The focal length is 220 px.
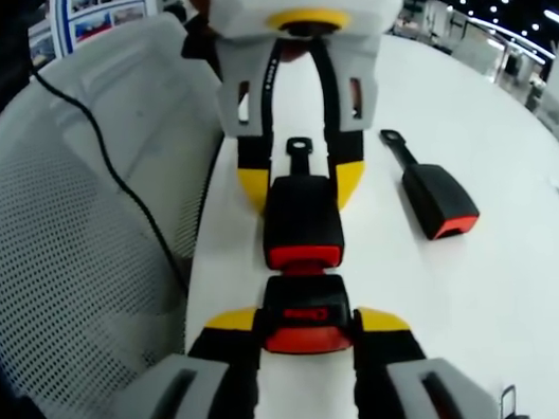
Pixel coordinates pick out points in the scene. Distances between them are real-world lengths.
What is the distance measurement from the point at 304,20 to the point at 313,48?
5.5 cm

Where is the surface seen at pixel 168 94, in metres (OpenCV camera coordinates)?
(-0.125, -0.127, 0.205)

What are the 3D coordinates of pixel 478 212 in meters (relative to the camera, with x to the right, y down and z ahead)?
(0.160, 0.001, 0.129)

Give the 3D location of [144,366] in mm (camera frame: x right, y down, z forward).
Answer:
(-92, 102, 100)

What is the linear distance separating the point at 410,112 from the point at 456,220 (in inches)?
9.34

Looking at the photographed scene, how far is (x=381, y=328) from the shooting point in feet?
0.255

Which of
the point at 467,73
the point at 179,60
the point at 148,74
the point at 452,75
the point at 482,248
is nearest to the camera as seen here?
the point at 482,248

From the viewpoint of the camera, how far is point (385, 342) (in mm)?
68

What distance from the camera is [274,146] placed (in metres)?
0.239

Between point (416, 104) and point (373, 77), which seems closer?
point (373, 77)

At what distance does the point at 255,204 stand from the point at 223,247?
4.1cm

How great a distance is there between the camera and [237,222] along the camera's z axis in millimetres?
181

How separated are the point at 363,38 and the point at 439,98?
40.8 centimetres

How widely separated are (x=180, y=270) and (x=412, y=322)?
18.1 cm

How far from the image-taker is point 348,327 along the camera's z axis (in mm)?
102

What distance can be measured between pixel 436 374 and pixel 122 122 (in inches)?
9.82

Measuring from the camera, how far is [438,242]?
0.152 metres

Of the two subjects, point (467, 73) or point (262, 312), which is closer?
point (262, 312)

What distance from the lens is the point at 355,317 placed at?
104 millimetres

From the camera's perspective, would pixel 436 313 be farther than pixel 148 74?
No

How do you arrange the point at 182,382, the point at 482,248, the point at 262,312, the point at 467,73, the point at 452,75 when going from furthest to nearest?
the point at 467,73, the point at 452,75, the point at 482,248, the point at 262,312, the point at 182,382

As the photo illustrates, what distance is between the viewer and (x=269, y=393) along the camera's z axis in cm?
10.1

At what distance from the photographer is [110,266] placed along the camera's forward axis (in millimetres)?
115
